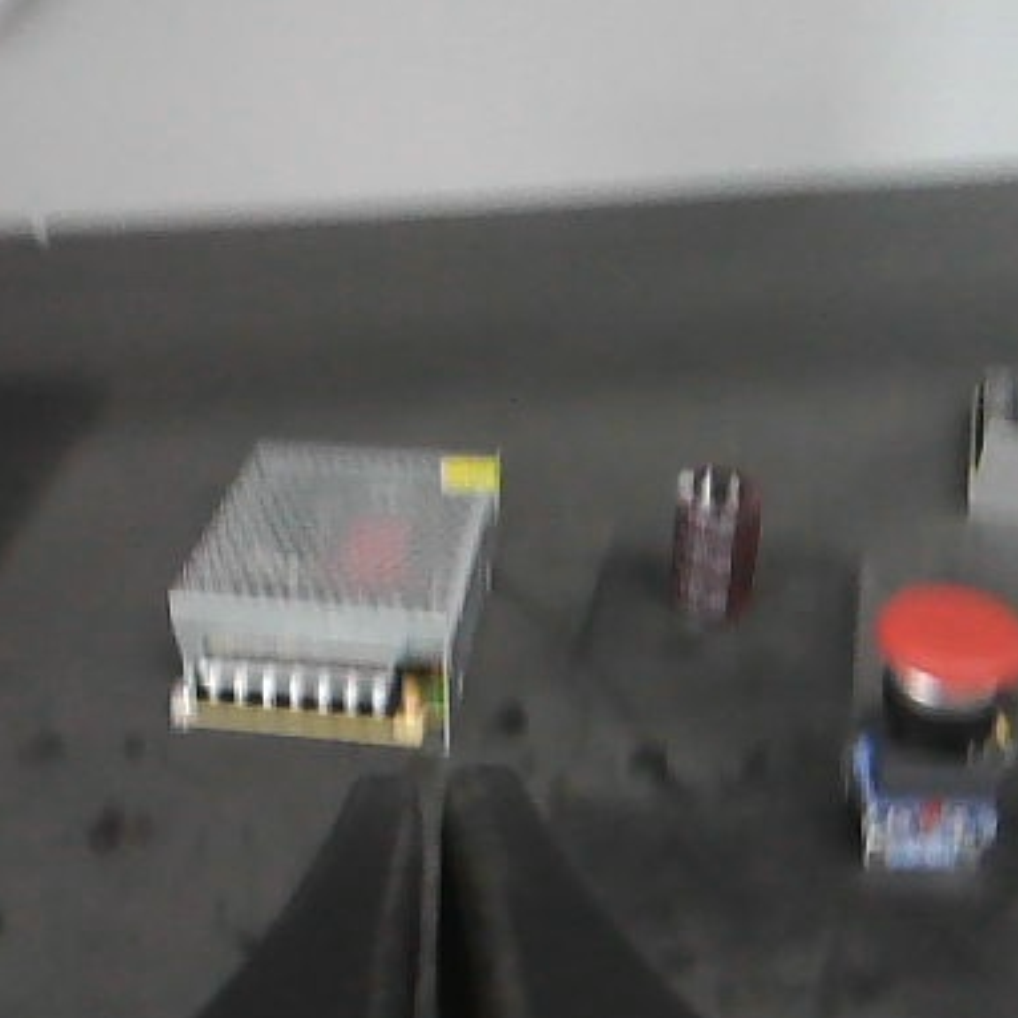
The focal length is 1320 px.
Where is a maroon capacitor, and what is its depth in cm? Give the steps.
Pixel: (716, 535)
Endpoints: (716, 466), (716, 623)
Apparent span = 623 - 466 = 157 px
Physical span ≈ 5.7 cm
Distance from the camera = focal length × physical span / apparent span = 1320 × 5.7 / 157 = 47.9 cm
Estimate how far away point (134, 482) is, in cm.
58.9
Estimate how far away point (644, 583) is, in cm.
50.6
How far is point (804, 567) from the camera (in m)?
0.511
